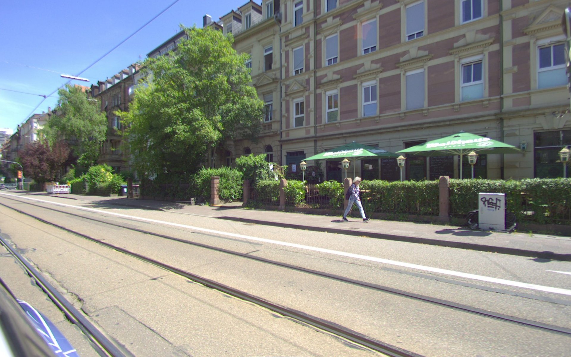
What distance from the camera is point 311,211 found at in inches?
494

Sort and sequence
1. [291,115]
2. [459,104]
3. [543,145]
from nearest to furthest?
[543,145], [459,104], [291,115]

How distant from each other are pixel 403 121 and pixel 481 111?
140 inches

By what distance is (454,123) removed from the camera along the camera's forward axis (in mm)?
14536

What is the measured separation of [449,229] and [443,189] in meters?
2.24

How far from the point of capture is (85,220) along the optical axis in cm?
1082

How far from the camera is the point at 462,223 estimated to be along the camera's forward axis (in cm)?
879

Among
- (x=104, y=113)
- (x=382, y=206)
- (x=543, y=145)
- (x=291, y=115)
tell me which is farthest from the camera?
(x=104, y=113)

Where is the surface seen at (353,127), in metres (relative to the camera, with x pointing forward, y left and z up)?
(18.14, -4.41, 2.99)

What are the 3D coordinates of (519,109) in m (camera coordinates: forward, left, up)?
(12.63, -10.15, 2.81)

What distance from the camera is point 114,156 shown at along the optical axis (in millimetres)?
41393

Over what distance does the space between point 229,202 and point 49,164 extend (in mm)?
47793

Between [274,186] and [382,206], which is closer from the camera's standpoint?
[382,206]

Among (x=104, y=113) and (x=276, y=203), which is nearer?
(x=276, y=203)

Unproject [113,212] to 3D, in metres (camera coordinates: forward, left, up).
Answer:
(13.55, 7.65, -1.55)

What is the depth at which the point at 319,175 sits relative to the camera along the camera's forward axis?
64.0ft

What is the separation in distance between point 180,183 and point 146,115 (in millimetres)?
4782

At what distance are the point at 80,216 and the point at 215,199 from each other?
700cm

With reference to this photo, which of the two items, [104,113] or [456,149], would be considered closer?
[456,149]

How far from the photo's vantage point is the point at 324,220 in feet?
33.4

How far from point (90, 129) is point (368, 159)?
122 ft

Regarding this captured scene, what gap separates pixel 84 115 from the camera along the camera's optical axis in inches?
1539

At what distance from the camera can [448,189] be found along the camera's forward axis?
943cm
